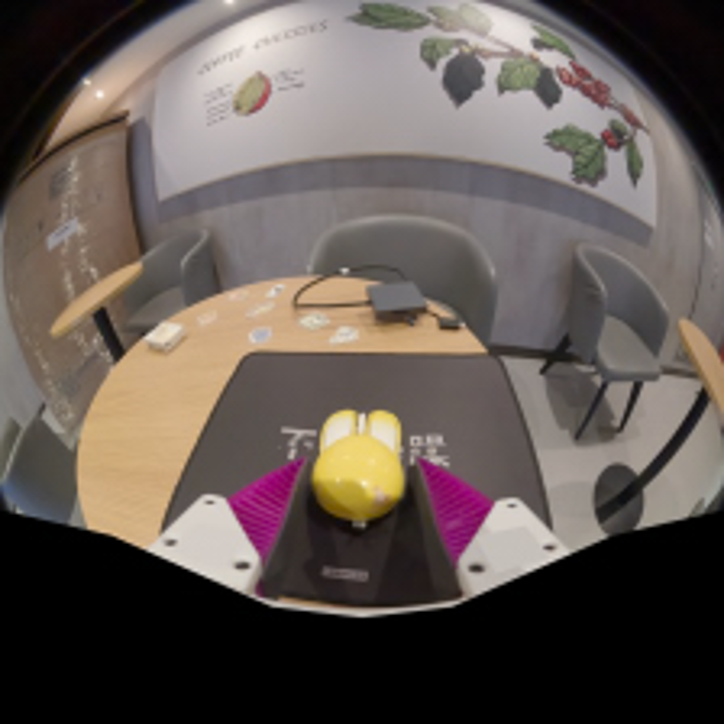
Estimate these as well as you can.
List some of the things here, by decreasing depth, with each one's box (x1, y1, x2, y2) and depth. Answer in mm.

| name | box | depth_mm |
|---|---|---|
| gray chair | [123, 229, 220, 333] | 1530 |
| gray chair | [307, 213, 498, 343] | 992 |
| white sticker | [301, 314, 330, 330] | 383 |
| white sticker | [249, 326, 272, 343] | 366 |
| white sticker | [330, 326, 359, 343] | 355 |
| black cable | [423, 307, 465, 330] | 352 |
| small white box | [145, 323, 184, 352] | 348 |
| black desk mat | [165, 352, 549, 527] | 240 |

